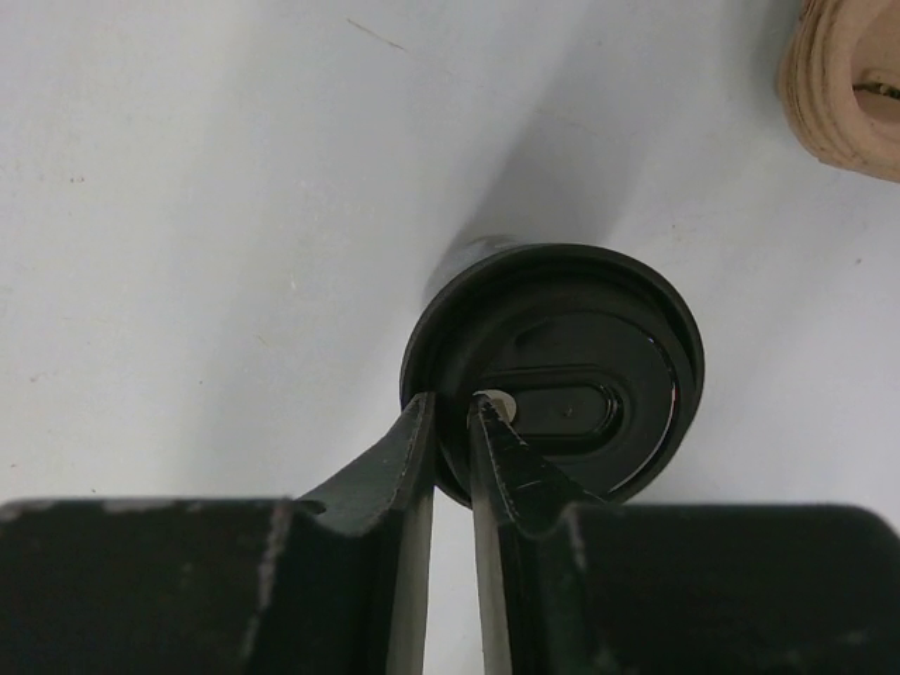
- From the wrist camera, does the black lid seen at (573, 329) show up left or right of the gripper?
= right
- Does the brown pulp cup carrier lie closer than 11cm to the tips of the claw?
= no
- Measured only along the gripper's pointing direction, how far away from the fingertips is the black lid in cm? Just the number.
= 1.1
